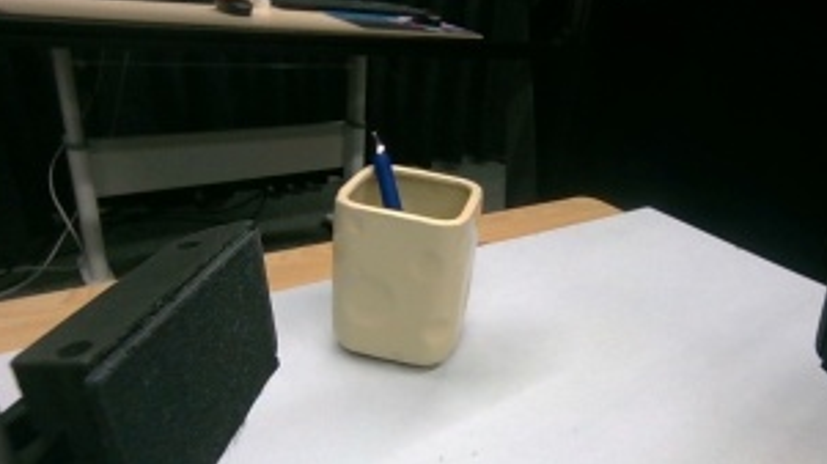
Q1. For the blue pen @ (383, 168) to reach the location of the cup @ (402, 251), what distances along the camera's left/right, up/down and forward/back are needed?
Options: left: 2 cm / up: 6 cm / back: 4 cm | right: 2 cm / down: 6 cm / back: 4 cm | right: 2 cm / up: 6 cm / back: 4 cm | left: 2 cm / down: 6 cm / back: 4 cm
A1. right: 2 cm / down: 6 cm / back: 4 cm

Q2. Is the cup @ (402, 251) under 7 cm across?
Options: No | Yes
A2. No

